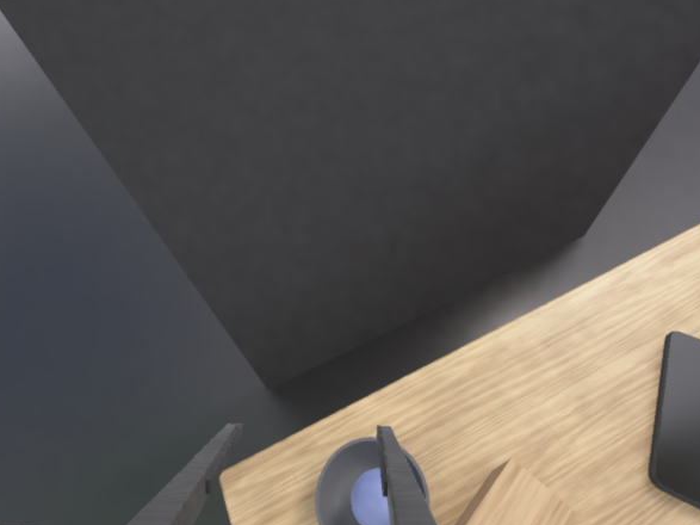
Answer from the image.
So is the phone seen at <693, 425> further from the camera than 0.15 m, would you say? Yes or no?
Yes
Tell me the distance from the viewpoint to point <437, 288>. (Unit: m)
1.174 m
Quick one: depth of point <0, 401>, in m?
1.192 m
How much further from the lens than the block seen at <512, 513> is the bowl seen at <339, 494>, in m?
0.060 m
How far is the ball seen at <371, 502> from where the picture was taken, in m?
0.287 m
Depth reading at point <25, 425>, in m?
1.147 m
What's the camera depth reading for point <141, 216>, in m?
1.595 m
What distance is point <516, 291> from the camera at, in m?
1.304 m
